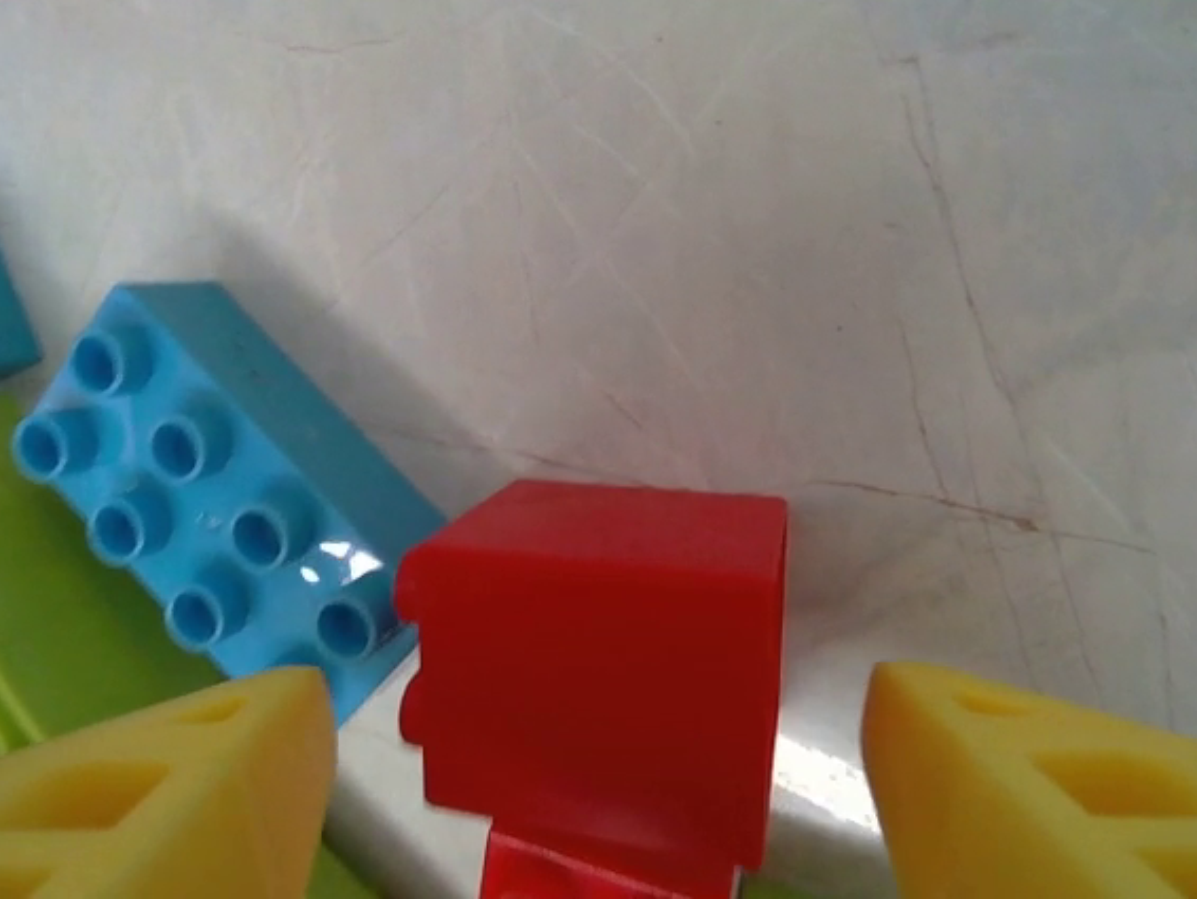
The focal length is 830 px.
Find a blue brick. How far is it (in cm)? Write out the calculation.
Pixel: (212, 498)
Endpoints: (78, 339), (396, 667)
Span in pixels = √((396 − 78)² + (667 − 339)²) = 457 px
Physical span ≈ 6.1 cm
Distance from the camera = focal length × physical span / span in pixels = 830 × 6.1 / 457 = 11.1 cm
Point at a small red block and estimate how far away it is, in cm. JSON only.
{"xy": [601, 665], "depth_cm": 8.6}
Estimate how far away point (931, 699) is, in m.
0.08
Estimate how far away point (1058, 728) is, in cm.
7.2
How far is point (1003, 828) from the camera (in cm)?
6.3
